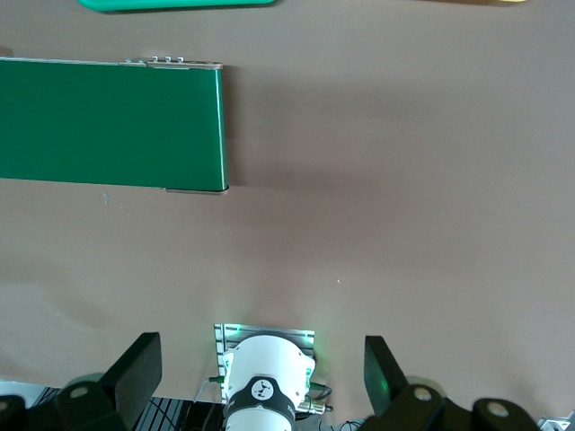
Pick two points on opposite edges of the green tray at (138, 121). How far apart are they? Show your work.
True size ~ 15.1 cm
Opposite edges: (114, 63), (114, 183)
Size in pixels = 183 - 63 = 120 px
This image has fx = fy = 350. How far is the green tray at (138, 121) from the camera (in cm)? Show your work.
Distance = focal length * true size / size in pixels = 350 * 15.1 / 120 = 44.0 cm
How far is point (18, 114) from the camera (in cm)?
42.0
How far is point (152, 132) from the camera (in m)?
0.422
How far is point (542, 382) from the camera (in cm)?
70.8
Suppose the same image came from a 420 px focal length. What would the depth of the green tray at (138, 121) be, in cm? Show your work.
Distance = focal length * true size / size in pixels = 420 * 15.1 / 120 = 52.9 cm
